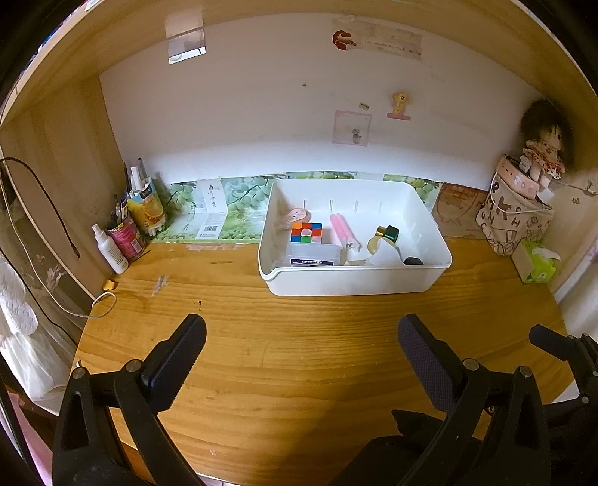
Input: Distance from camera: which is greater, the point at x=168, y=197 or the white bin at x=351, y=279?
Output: point at x=168, y=197
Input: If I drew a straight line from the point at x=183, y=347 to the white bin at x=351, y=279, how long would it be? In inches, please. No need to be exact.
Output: 11
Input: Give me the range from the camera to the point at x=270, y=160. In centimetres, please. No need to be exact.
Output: 46
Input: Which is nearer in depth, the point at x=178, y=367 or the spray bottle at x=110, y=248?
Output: point at x=178, y=367
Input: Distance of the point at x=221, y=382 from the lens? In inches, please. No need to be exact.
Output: 11
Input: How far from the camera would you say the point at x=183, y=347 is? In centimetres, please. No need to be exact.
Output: 8
